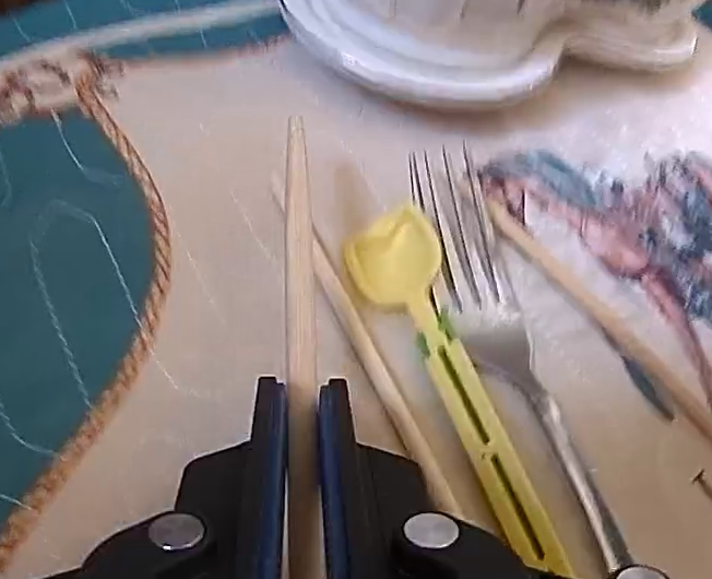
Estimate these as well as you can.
depth reading for the spot at [140, 351] ... 150 millimetres
distance camera to the spot at [683, 155] ... 234 millimetres
distance to the spot at [580, 404] minus distance to the spot at [265, 493] ... 77 millimetres
